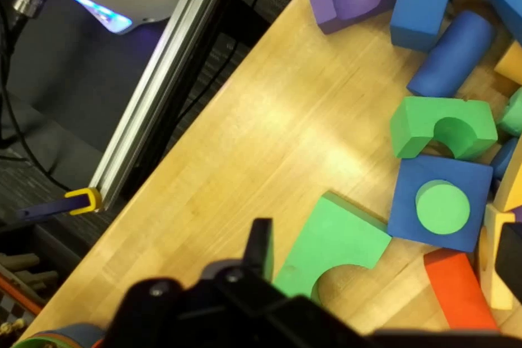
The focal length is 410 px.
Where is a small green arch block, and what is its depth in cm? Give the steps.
Location: (440, 108)
Edge pixels: (390, 127), (496, 128)
Size in the image = √((496 - 390)² + (128 - 127)²) = 106 px
True size ≈ 8.5 cm
Depth = focal length × true size / size in the image = 410 × 8.5 / 106 = 32.9 cm
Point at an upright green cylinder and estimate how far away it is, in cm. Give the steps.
Location: (443, 206)
Edge pixels: (415, 207), (470, 207)
Size in the image = 470 - 415 = 55 px
True size ≈ 3.9 cm
Depth = focal length × true size / size in the image = 410 × 3.9 / 55 = 29.1 cm
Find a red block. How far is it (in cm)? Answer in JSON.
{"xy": [460, 292], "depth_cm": 36.1}
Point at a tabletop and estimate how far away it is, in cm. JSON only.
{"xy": [289, 151], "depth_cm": 41.7}
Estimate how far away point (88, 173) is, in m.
0.519
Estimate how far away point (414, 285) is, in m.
0.406
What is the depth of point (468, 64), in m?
0.337
